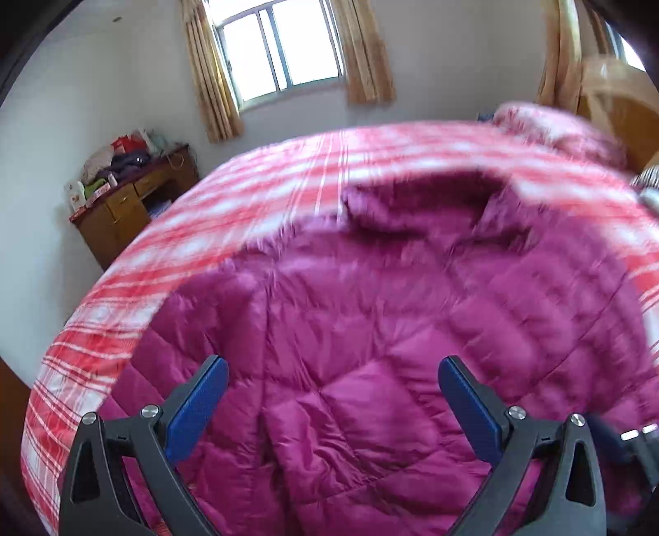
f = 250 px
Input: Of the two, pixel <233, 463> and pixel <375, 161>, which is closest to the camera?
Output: pixel <233, 463>
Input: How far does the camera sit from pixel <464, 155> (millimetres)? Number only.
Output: 509
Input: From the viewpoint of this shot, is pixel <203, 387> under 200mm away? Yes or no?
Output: yes
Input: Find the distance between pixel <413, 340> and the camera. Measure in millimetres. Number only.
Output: 160
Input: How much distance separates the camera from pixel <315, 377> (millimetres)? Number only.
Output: 138
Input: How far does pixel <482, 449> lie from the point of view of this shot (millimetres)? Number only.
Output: 60
